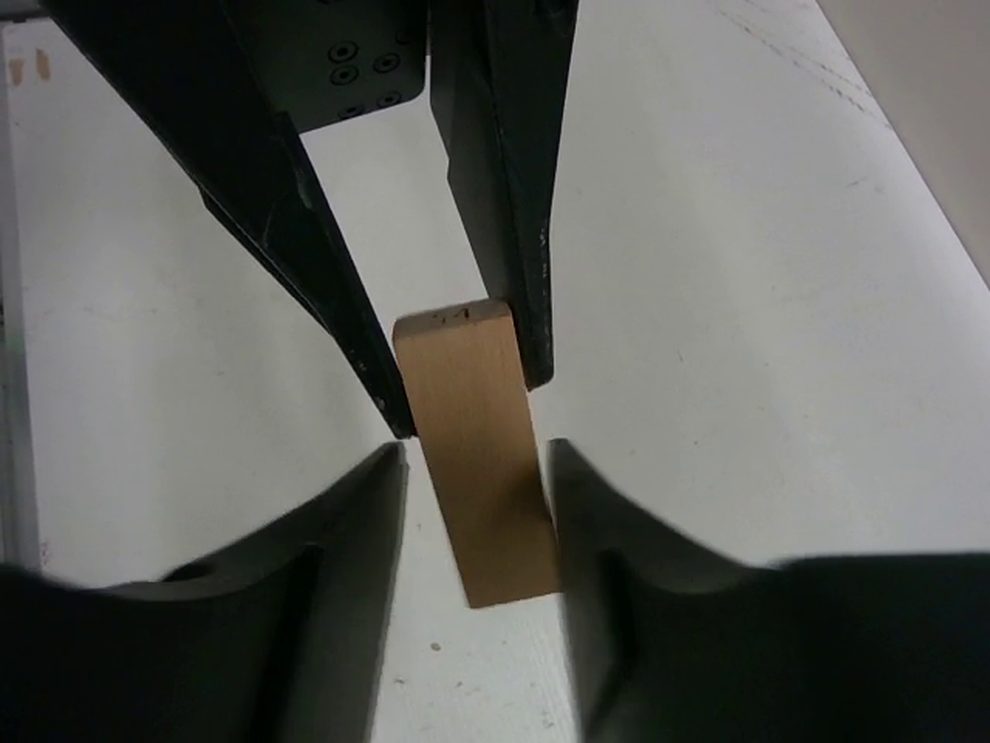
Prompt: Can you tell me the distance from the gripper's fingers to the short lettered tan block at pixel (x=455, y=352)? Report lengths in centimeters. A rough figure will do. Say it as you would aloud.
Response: Three centimetres.

